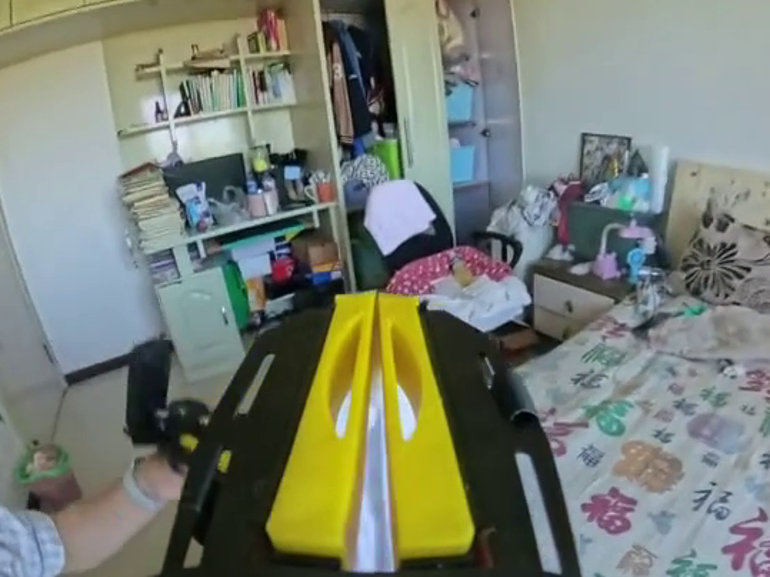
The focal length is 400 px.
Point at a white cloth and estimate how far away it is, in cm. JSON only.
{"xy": [396, 210], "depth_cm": 181.2}
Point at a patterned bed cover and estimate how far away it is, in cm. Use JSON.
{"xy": [710, 502], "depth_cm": 64.6}
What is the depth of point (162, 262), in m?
2.015
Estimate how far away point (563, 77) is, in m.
2.053
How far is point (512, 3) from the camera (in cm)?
212.1
